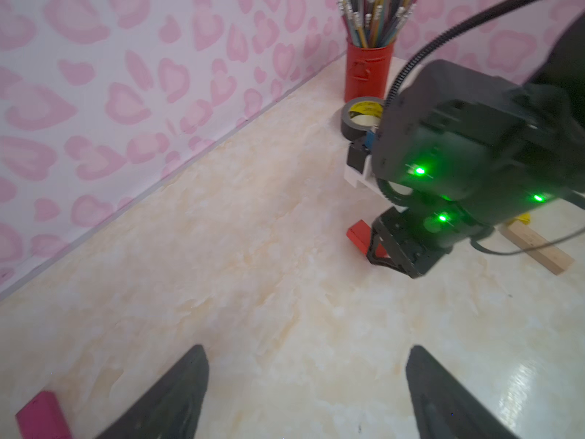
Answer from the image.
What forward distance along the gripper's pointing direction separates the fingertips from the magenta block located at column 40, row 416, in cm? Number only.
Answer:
8.5
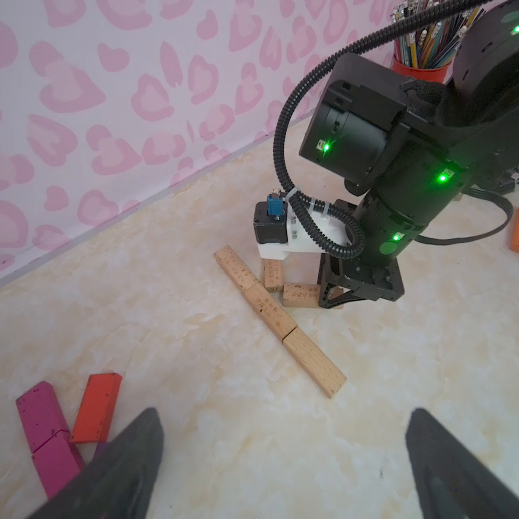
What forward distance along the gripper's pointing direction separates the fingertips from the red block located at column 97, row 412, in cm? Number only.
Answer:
13.3
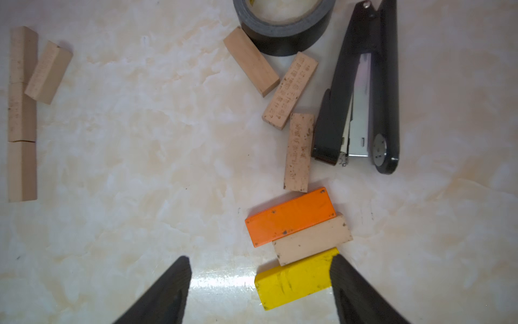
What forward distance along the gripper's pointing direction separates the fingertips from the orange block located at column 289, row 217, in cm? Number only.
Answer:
8.1
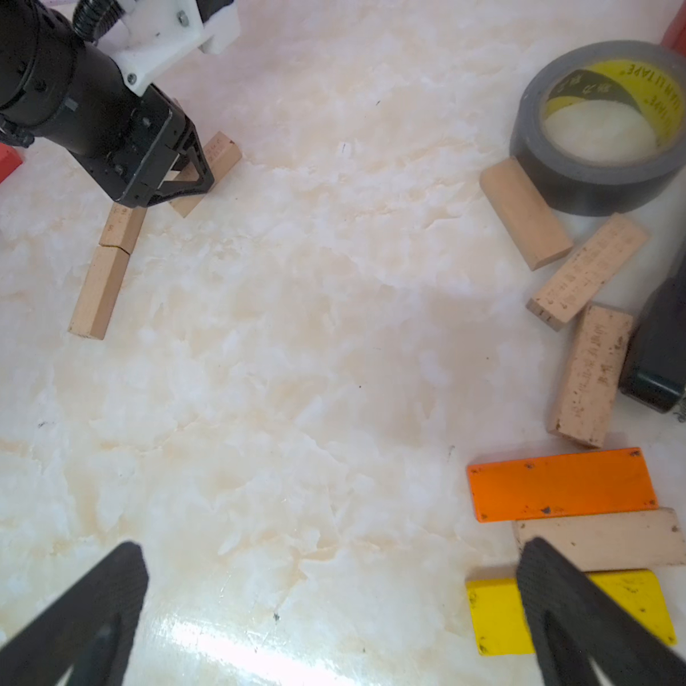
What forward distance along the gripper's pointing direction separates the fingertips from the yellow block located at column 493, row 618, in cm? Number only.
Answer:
5.7
